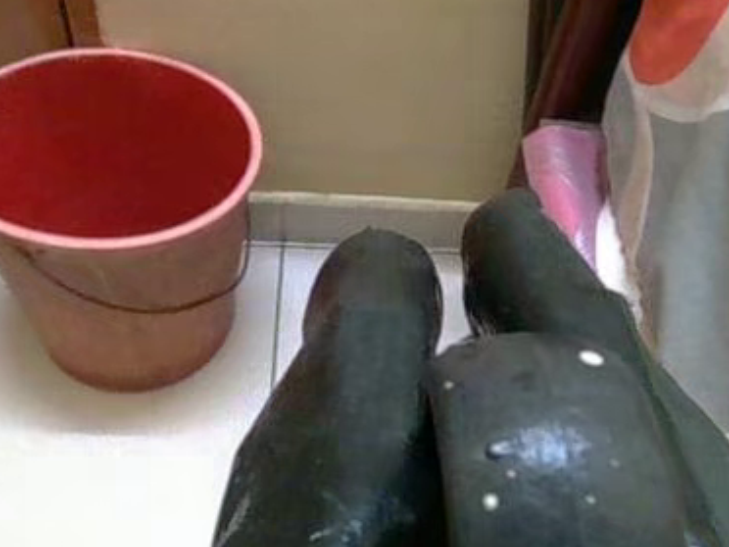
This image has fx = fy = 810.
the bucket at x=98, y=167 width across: 27.2 cm
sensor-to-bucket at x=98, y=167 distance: 88.5 cm
